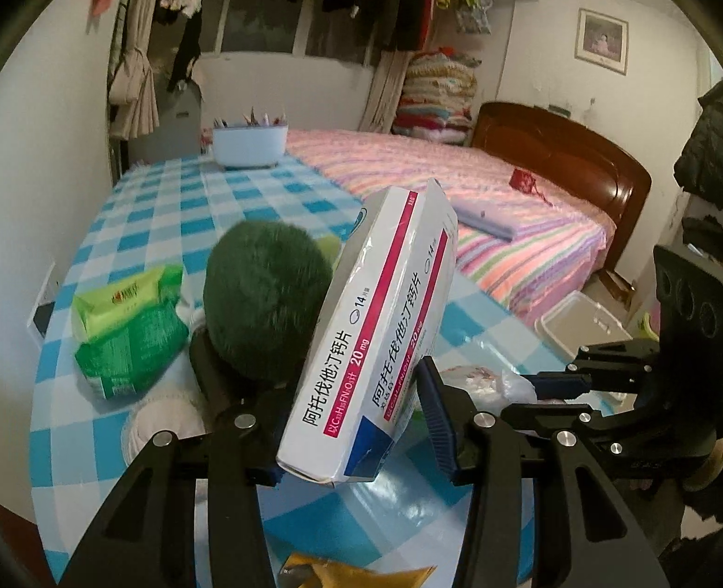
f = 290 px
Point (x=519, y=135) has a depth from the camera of 76 in.
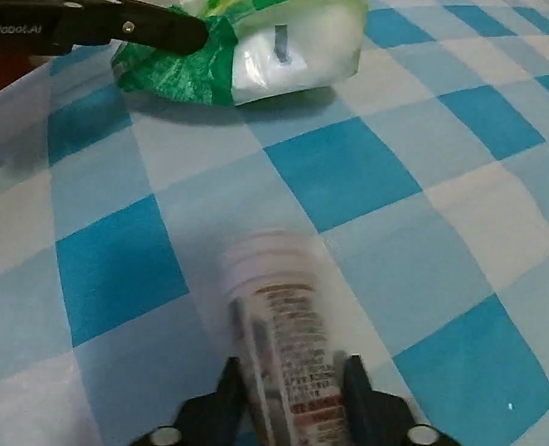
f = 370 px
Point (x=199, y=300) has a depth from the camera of 5 in.
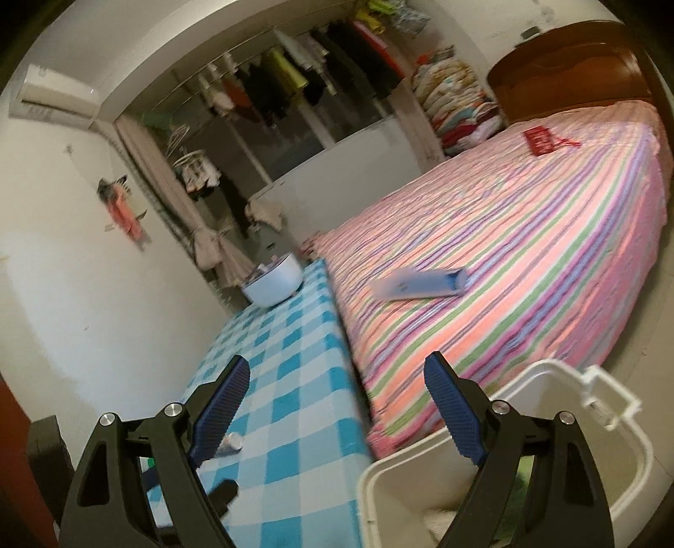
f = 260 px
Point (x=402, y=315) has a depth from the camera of 15 in.
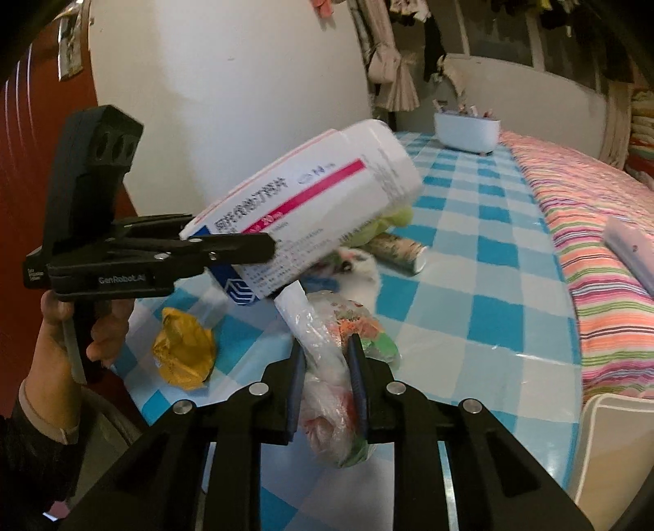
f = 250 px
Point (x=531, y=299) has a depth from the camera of 7 in.
